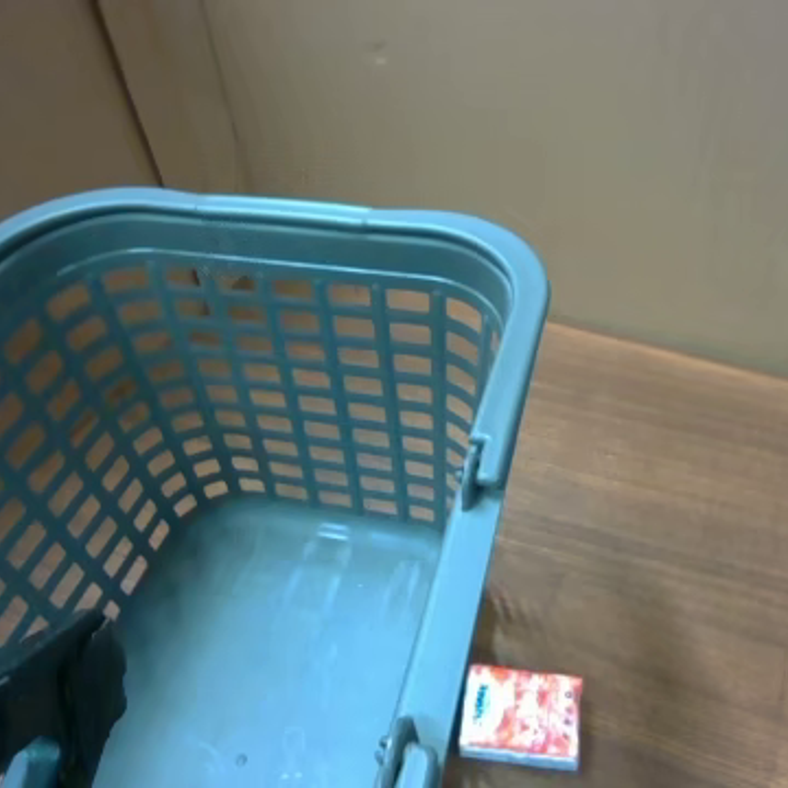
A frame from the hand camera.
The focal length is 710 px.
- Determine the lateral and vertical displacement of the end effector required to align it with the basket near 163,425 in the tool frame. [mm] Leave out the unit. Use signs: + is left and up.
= 217, -160
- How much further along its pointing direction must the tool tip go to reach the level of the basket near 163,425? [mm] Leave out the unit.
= 356
